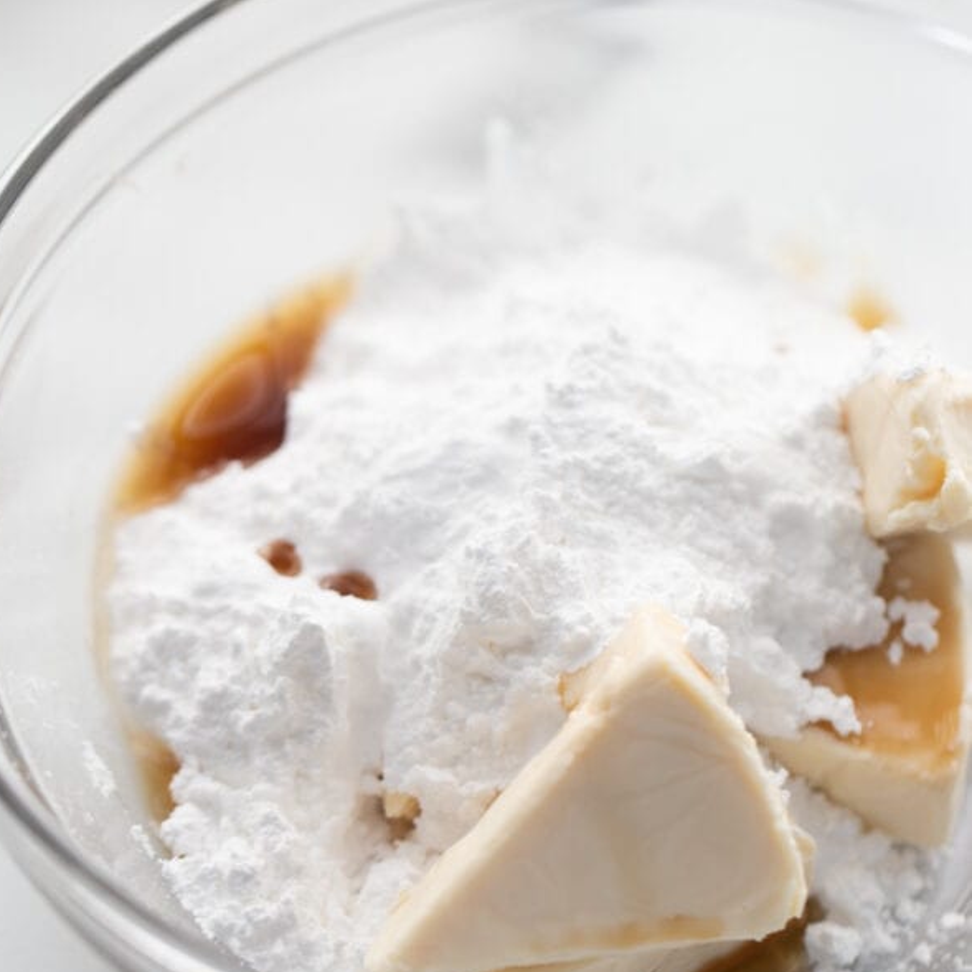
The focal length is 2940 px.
The distance from the camera to the white powdered sugar at pixel (494, 571) is 34.9 centimeters.
The segment joining the triangular cream cheese piece at pixel (614, 832) and the white powdered sugar at pixel (494, 571) has a length of 3.7 centimeters.
The triangular cream cheese piece at pixel (614, 832) sits 32.8 centimeters from the camera.
